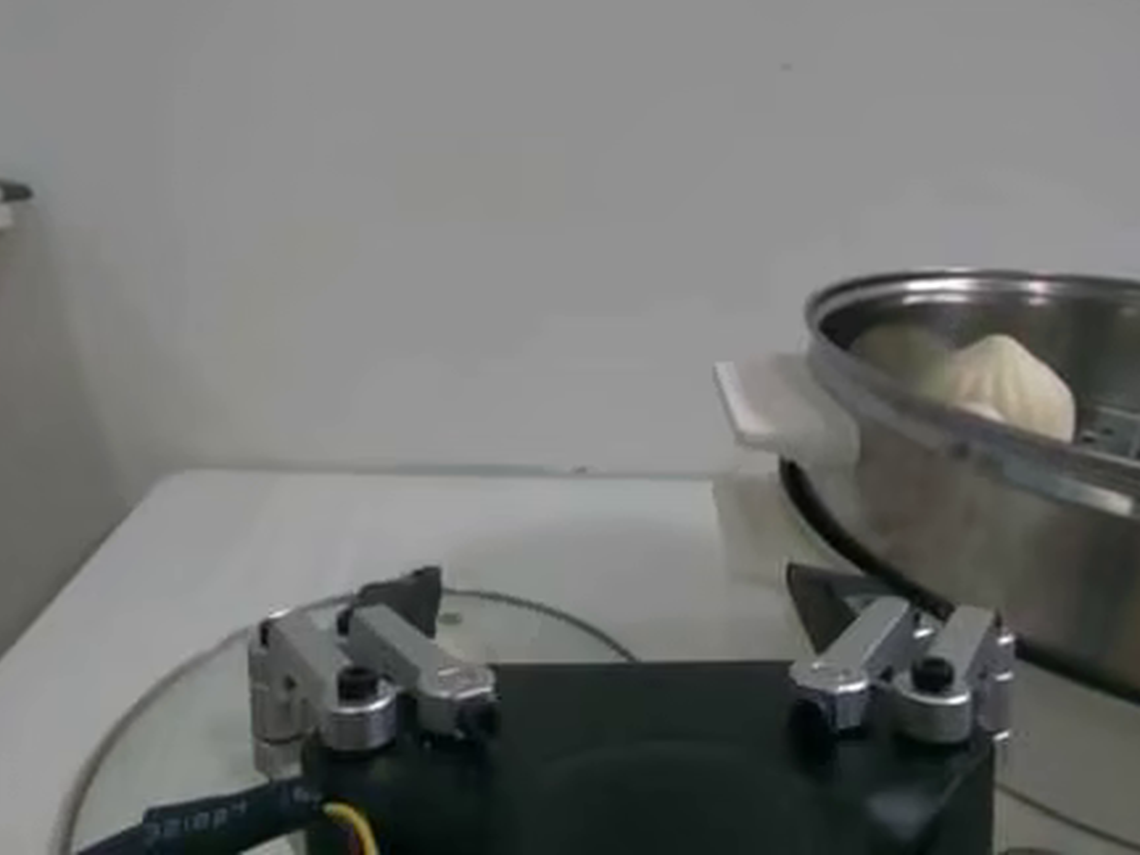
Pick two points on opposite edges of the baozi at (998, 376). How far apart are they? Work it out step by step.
Real size ≈ 6.3 cm
Edge pixels: (947, 360), (1074, 402)
Size in pixels = √((1074 - 947)² + (402 - 360)²) = 134 px
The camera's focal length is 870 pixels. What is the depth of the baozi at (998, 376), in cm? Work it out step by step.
Depth = focal length × real size / size in pixels = 870 × 6.3 / 134 = 40.9 cm
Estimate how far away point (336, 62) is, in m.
0.62
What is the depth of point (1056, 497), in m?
0.25
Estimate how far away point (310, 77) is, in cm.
61.9
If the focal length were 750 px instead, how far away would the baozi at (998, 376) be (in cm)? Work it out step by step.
Depth = focal length × real size / size in pixels = 750 × 6.3 / 134 = 35.3 cm
